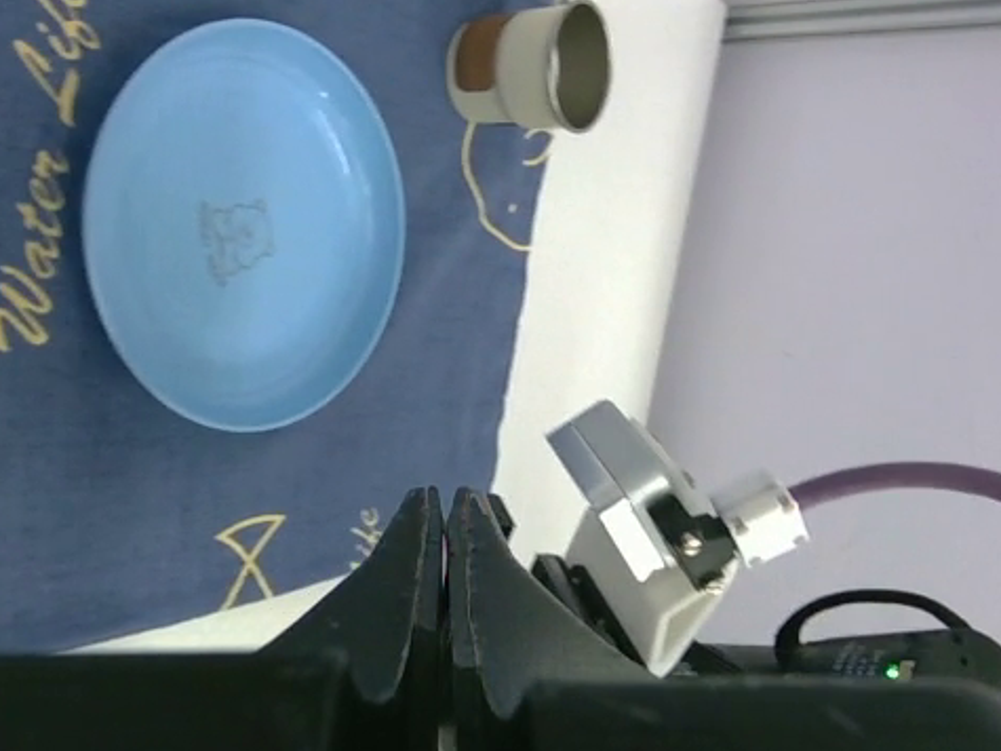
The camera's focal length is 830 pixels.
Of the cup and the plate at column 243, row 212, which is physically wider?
The plate

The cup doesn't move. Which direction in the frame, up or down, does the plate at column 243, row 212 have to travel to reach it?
Up

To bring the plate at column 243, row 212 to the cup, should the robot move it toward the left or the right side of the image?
Right

